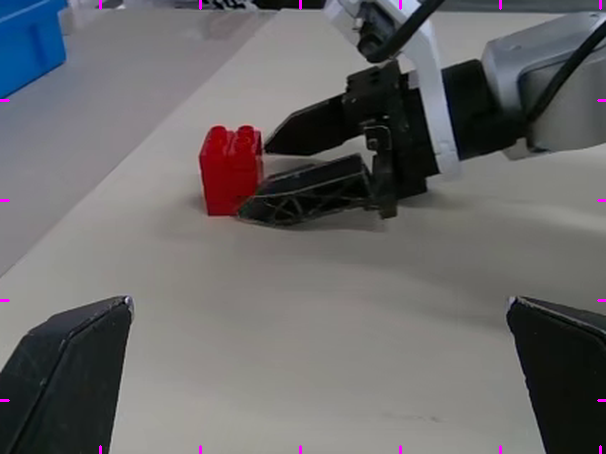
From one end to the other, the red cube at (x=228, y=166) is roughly 5.0 centimetres.
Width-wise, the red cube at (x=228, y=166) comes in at 3.4 centimetres.
